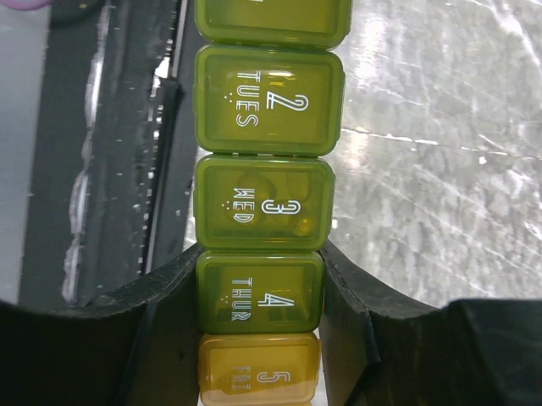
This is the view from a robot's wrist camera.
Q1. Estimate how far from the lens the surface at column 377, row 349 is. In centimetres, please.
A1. The depth is 6 cm.

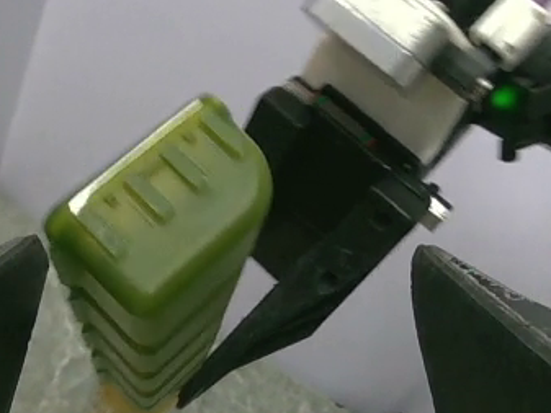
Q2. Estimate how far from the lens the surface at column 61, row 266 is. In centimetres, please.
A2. The depth is 11 cm.

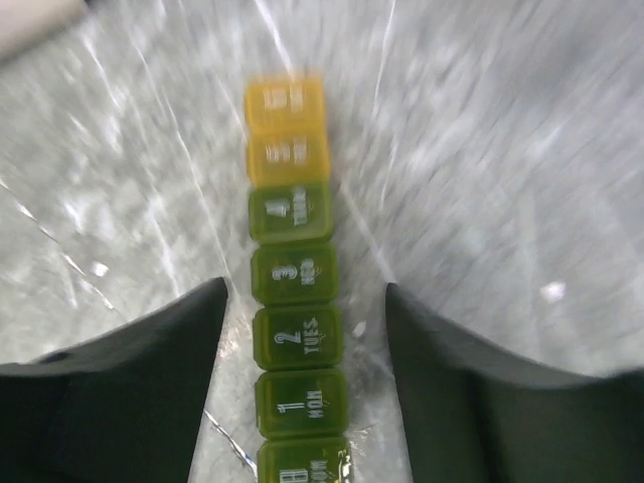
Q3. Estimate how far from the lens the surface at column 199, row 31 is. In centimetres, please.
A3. The depth is 24 cm.

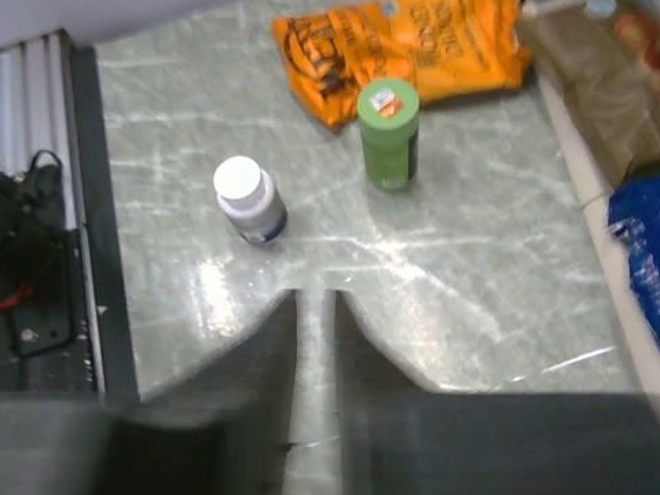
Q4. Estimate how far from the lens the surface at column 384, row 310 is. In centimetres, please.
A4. The depth is 47 cm.

